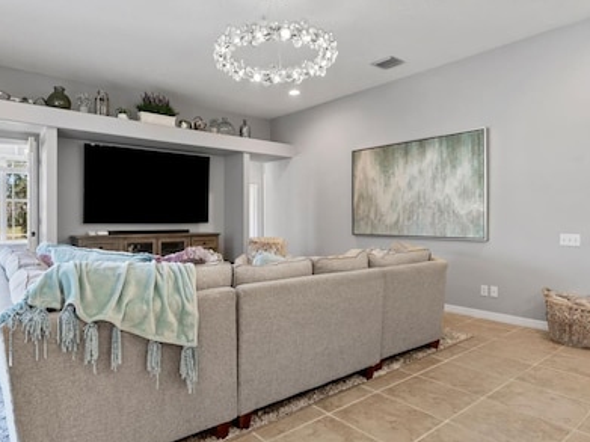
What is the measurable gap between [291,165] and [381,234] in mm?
2086

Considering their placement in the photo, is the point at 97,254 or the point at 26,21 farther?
the point at 26,21

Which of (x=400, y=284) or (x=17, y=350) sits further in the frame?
(x=400, y=284)

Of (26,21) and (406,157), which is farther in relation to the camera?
(406,157)

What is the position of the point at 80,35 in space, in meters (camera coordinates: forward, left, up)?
(3.66, 2.03, 1.75)

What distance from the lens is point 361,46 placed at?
409 cm

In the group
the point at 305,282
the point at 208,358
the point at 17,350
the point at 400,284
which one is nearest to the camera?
the point at 17,350

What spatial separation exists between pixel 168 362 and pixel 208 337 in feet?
0.70

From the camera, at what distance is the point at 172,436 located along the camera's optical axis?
1.79 meters

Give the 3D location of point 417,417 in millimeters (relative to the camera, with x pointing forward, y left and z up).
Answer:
(2247, -648, -1060)

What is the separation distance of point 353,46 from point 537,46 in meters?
1.71

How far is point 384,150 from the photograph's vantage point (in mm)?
5252

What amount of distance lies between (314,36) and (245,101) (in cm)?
334

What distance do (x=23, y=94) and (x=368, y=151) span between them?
428 cm

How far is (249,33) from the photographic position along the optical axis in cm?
275

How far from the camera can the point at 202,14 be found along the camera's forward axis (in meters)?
3.35

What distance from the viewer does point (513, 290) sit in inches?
165

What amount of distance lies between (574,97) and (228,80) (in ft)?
11.8

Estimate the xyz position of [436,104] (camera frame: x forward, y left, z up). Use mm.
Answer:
(4752, -1590, 1327)

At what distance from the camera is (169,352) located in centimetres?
176

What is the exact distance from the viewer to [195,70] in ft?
15.1

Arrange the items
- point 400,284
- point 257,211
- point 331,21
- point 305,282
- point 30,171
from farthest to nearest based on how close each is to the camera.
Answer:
point 257,211 → point 30,171 → point 331,21 → point 400,284 → point 305,282

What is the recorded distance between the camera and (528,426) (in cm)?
219
